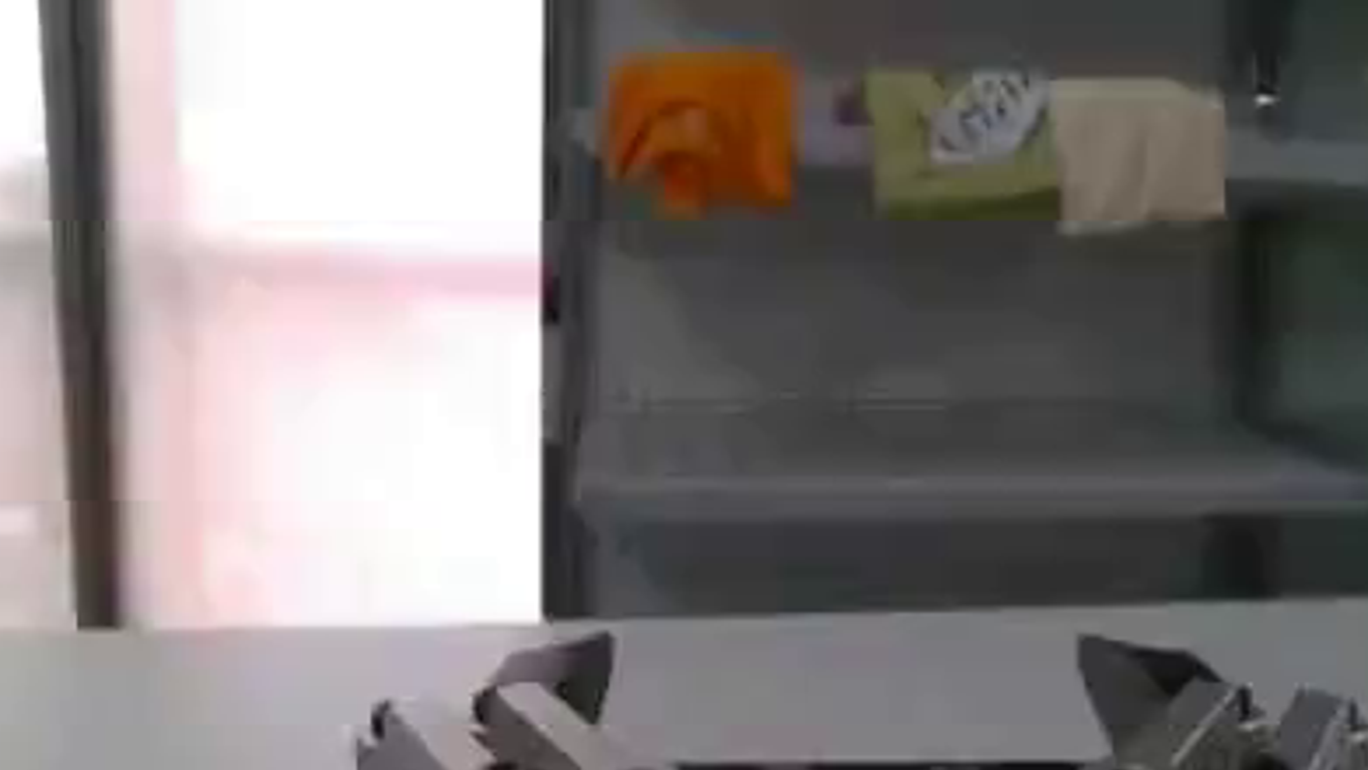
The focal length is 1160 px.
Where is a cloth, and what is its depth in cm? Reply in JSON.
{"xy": [701, 106], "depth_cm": 111.1}
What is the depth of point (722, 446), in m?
1.330
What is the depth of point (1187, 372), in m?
1.641
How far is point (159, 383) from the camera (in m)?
1.676
